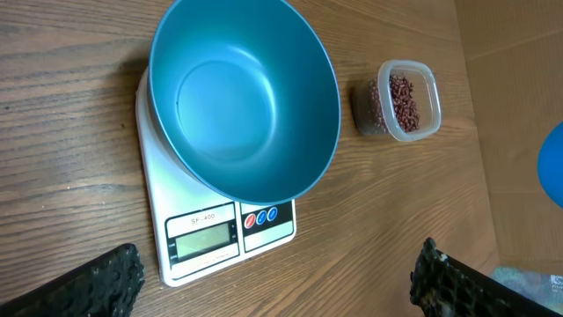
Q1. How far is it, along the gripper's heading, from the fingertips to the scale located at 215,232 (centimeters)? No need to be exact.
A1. 14 cm

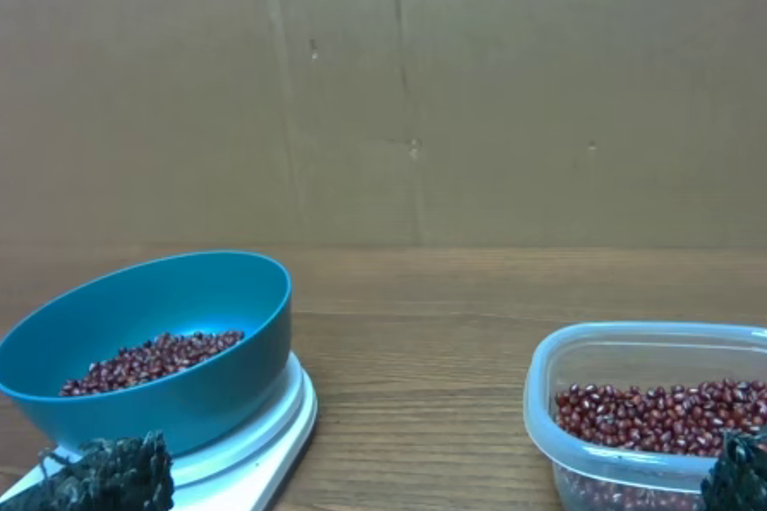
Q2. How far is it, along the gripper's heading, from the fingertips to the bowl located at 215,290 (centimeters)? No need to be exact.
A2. 29 cm

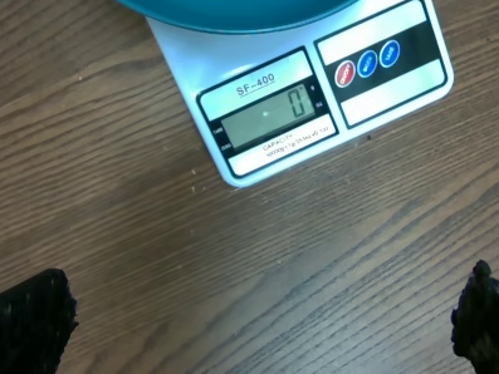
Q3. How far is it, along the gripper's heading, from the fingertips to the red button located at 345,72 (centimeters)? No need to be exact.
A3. 16 cm

